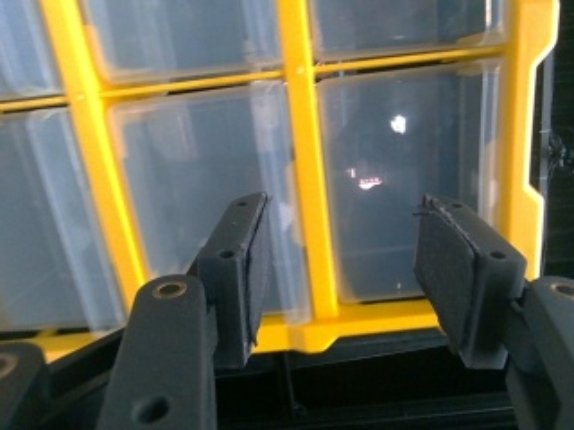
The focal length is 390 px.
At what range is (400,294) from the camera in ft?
0.649

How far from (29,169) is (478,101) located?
21.0 cm

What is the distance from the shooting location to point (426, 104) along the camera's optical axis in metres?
0.173

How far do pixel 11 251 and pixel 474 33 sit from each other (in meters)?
0.243

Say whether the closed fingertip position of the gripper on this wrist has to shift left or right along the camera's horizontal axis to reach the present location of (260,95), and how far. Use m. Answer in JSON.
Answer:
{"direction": "left", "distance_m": 0.028}

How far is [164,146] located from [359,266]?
4.36 inches

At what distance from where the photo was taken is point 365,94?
6.80 inches

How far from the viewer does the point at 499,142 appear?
0.171m

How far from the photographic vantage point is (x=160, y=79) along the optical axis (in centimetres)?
17.5

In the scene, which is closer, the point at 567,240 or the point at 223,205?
the point at 223,205

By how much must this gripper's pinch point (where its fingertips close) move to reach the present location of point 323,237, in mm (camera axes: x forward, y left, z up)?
(75, -1, -4)

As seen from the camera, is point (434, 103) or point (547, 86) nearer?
point (434, 103)

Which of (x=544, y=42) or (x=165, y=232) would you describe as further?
(x=165, y=232)

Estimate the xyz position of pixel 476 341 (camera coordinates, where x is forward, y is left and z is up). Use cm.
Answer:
(7.8, -3.9, -2.6)

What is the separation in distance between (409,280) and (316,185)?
0.230ft

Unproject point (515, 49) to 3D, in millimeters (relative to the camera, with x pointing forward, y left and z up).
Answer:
(156, -96, 70)

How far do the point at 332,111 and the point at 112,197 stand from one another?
0.361 feet

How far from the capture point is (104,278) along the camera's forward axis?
201mm

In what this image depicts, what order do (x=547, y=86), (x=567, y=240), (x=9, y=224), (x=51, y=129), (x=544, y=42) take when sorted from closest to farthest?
(x=544, y=42) < (x=51, y=129) < (x=9, y=224) < (x=547, y=86) < (x=567, y=240)

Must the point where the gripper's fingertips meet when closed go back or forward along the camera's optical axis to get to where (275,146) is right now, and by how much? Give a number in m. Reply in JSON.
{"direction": "forward", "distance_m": 0.066}

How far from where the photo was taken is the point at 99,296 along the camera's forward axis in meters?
0.203

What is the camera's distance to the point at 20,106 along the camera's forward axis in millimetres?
181

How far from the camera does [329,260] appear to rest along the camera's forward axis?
0.190 m

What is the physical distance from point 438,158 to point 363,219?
4.6cm

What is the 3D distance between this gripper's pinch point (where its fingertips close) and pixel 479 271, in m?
0.043

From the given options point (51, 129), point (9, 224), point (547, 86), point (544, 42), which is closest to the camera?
point (544, 42)

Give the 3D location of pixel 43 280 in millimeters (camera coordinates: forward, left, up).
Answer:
(209, 125, -34)
